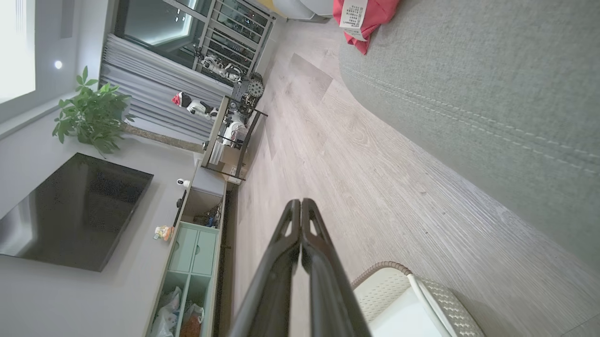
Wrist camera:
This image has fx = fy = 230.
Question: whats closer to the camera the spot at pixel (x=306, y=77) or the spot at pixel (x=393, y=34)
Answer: The spot at pixel (x=393, y=34)

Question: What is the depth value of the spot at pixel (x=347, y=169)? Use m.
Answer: 0.90 m

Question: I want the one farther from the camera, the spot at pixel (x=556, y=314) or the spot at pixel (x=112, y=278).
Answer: The spot at pixel (x=112, y=278)

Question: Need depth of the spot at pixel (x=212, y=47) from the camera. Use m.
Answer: 3.56 m

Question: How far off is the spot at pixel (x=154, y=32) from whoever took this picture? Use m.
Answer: 3.38 m

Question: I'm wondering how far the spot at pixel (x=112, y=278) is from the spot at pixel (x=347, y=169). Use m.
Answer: 1.89 m

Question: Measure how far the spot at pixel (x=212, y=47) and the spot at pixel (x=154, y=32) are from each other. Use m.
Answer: 0.83 m

